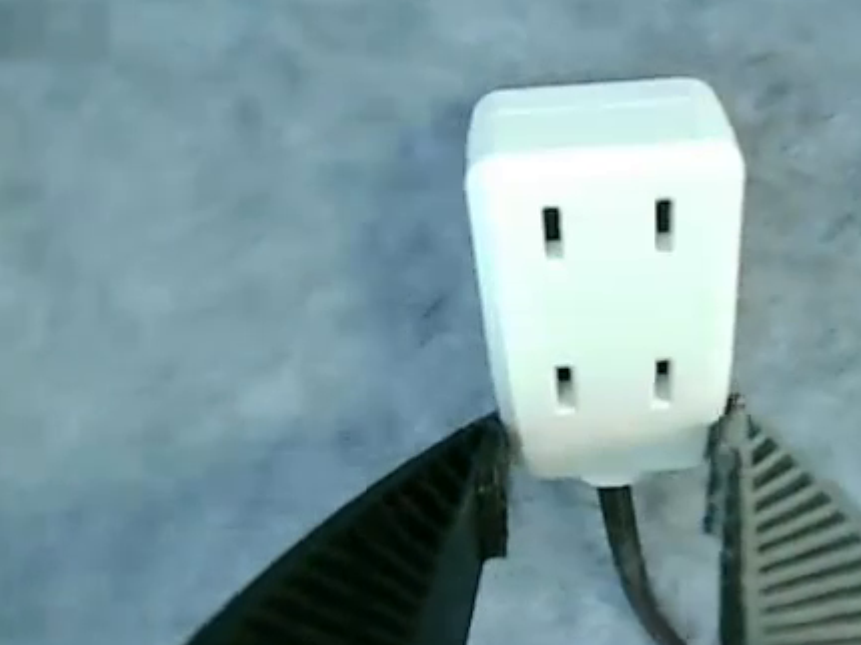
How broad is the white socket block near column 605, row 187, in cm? 3.2 cm
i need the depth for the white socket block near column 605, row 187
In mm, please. 102 mm
